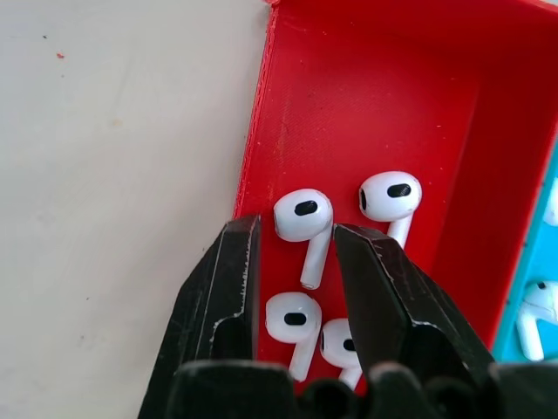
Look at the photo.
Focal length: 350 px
Range to pixel (184, 319)? A rough figure will do. Answer: Around 61 millimeters.
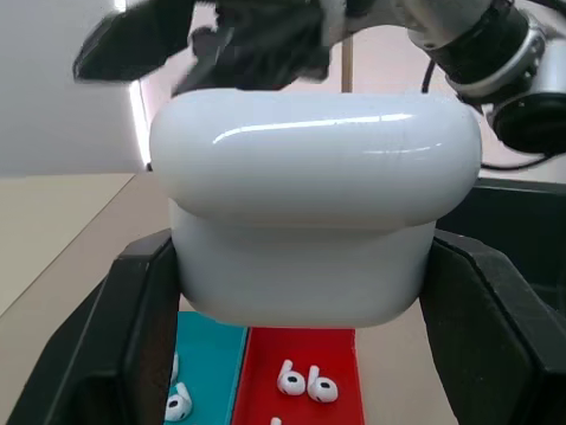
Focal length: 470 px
Range to pixel (277, 105)? A rough figure will do. Answer: Around 75 millimeters.
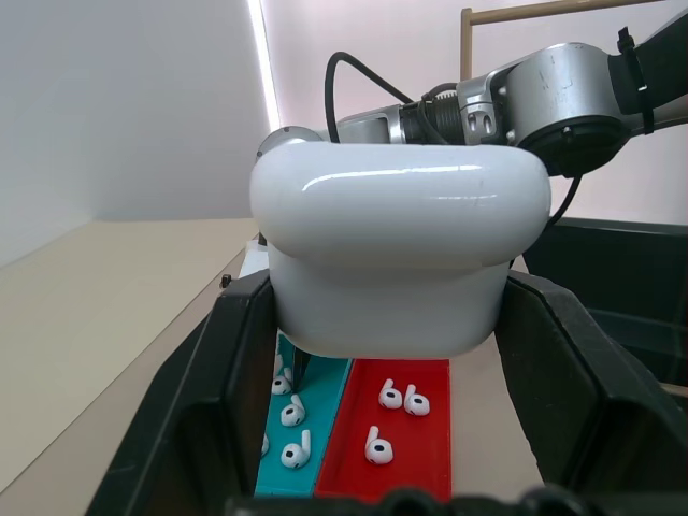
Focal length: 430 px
Range to pixel (285, 371)? A rough figure will do. Answer: Around 333 millimeters.
